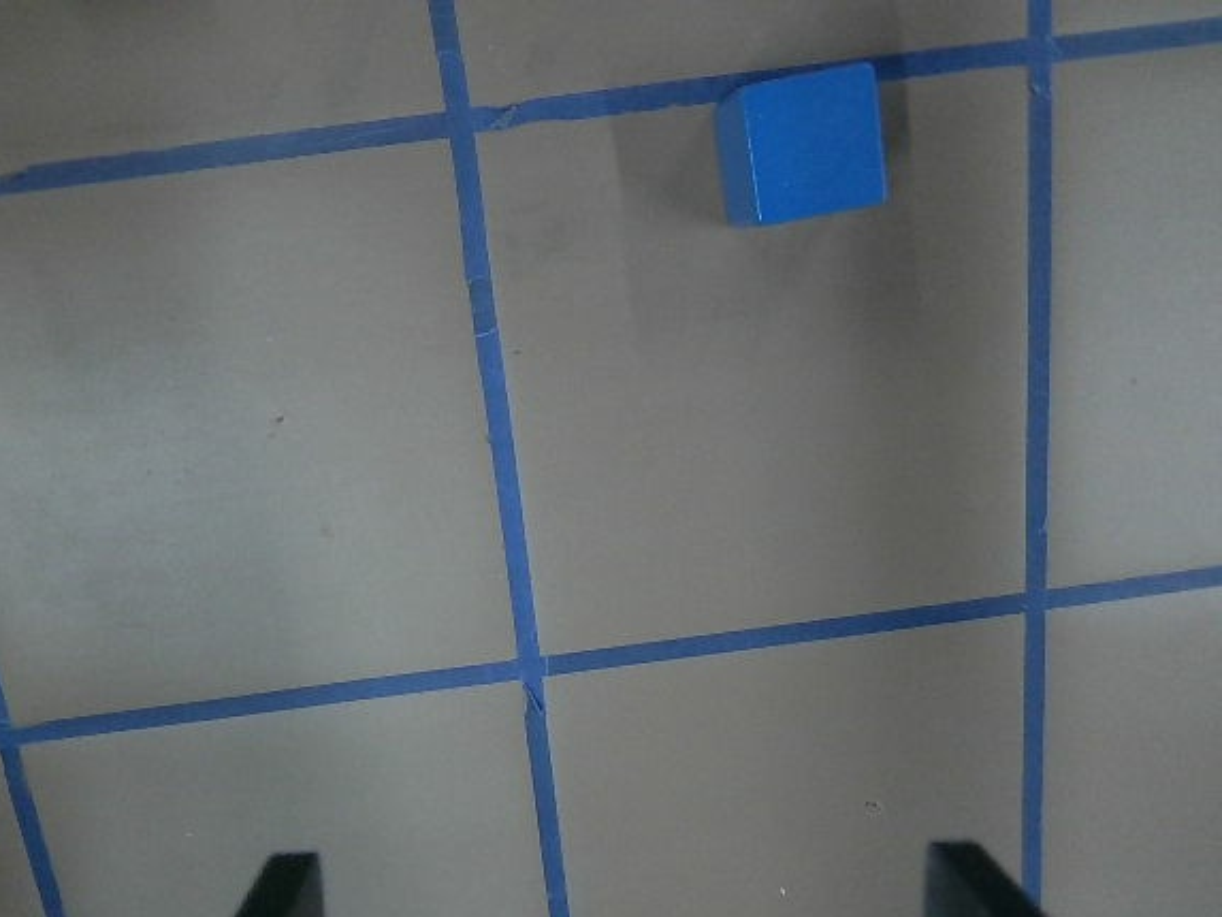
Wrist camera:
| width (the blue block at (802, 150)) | 6 cm. |
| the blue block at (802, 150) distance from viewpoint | 36 cm. |
